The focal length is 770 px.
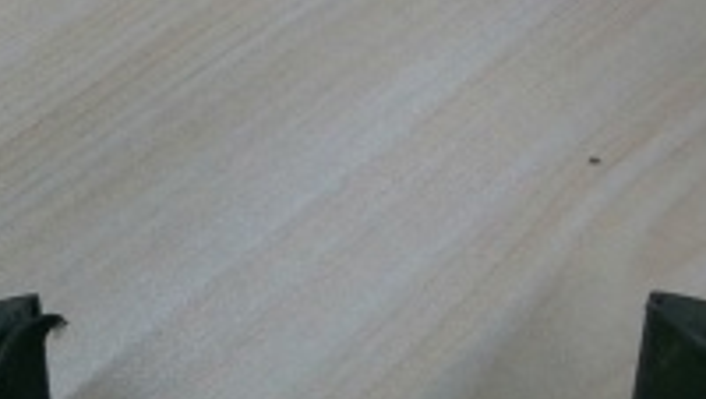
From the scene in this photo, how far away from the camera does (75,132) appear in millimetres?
129

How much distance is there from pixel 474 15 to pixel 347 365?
0.073 metres

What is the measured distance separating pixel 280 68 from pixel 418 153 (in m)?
0.029

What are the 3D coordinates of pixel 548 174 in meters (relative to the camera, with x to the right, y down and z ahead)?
(0.033, -0.004, 0.136)

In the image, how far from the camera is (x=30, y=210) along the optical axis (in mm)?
121

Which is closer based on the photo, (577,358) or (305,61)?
(577,358)

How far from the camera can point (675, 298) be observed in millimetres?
92

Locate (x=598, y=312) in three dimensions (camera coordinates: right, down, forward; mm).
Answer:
(39, 18, 125)

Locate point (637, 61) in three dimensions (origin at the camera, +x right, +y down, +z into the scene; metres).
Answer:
(0.052, -0.025, 0.150)

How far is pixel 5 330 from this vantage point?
0.077 metres

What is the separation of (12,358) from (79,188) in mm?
53

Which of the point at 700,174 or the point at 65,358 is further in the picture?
the point at 700,174

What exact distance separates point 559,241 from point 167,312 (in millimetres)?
65

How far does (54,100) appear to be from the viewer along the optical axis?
0.131m

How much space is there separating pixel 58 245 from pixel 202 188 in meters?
0.025

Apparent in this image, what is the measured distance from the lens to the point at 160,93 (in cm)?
13.5

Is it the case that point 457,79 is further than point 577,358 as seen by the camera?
Yes

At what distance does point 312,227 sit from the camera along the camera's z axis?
4.95 inches

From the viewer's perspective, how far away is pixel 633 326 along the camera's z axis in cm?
12.4

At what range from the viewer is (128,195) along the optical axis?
125 mm

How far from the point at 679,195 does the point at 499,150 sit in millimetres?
31
